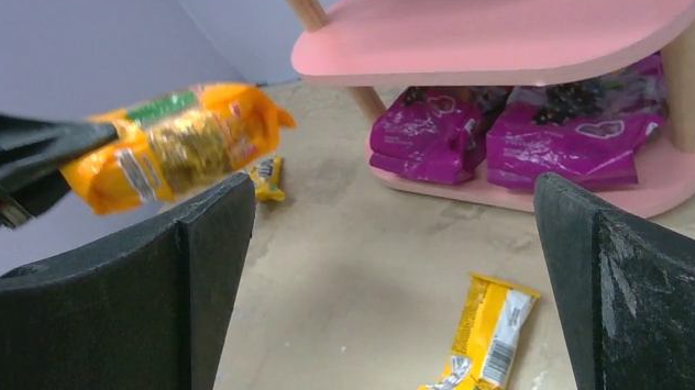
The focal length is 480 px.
fingertips to the purple bag at 583,148 under 28 inches? Return a boolean.

true

What is the fingertip distance to the bottom board at 673,170 (inches)? Roughly is fine.

14

Distance from the jaw tips to the packet at 197,132 along the approach axis (inches)? Roughly is fine.

6

teleop check: sideways distance from claw to the packet at 197,132 (inches)? Roughly is fine. Count right as positive.

-6

